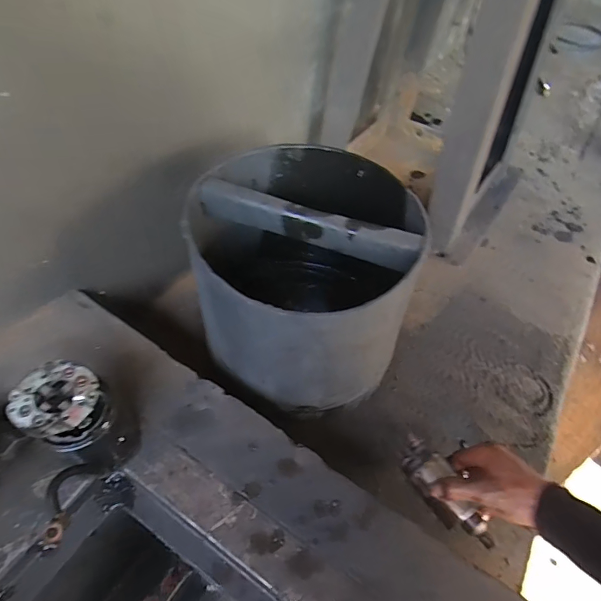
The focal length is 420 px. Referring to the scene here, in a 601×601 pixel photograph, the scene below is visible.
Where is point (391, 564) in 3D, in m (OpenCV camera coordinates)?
(0.089, 0.257, 0.411)

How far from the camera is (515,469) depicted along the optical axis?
17.85 inches

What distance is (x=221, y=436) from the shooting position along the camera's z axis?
48.7 centimetres

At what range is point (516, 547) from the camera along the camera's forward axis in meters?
0.53

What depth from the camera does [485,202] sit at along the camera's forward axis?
977 mm

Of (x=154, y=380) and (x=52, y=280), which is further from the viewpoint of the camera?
(x=52, y=280)

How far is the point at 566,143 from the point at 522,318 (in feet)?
2.31

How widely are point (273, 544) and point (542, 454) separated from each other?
0.43m

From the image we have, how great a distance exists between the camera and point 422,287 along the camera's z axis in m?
0.82

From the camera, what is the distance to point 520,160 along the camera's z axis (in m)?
1.11

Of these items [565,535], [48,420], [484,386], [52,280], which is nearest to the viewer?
[48,420]

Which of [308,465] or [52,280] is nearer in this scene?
[308,465]

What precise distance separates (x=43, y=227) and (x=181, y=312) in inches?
11.09

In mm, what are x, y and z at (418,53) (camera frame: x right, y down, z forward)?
(289, -603, 1028)

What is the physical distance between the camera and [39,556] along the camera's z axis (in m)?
0.43

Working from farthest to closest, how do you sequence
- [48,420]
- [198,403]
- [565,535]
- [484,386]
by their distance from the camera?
[484,386]
[198,403]
[565,535]
[48,420]

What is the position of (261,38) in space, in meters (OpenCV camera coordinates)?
(-0.070, -0.473, 0.760)

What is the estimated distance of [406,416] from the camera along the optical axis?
0.65m

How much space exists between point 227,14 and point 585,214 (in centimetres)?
88.2

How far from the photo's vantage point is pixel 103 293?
2.186 feet

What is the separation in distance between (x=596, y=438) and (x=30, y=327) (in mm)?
1363

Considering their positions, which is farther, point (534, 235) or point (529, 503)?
point (534, 235)

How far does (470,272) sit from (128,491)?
719mm
